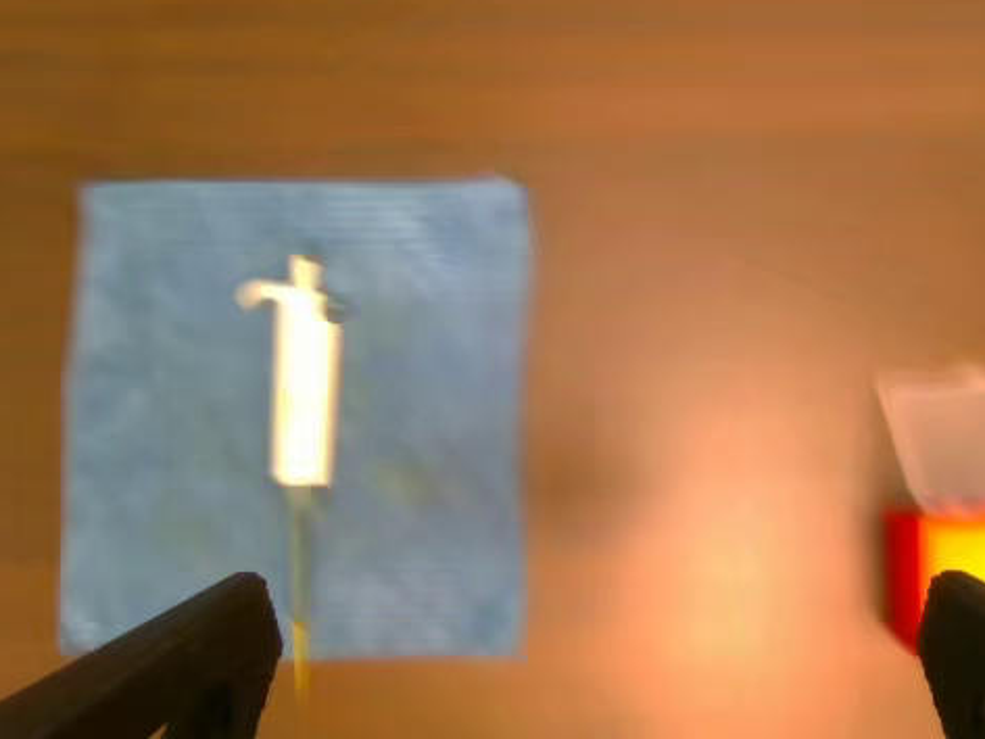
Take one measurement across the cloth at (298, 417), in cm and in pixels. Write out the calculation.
Physical span ≈ 28.8 cm
Opposite edges: (66, 413), (517, 421)
Span in the image = sqrt((517 - 66)^2 + (421 - 413)^2) = 451 px
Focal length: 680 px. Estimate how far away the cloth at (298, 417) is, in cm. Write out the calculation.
Distance from the camera = focal length * physical span / span in the image = 680 * 28.8 / 451 = 43.4 cm
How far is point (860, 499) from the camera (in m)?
0.44
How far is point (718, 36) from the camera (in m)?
0.46
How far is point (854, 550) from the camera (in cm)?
43.7
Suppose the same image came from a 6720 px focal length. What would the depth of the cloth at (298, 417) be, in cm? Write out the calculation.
Distance from the camera = focal length * physical span / span in the image = 6720 * 28.8 / 451 = 429.1 cm
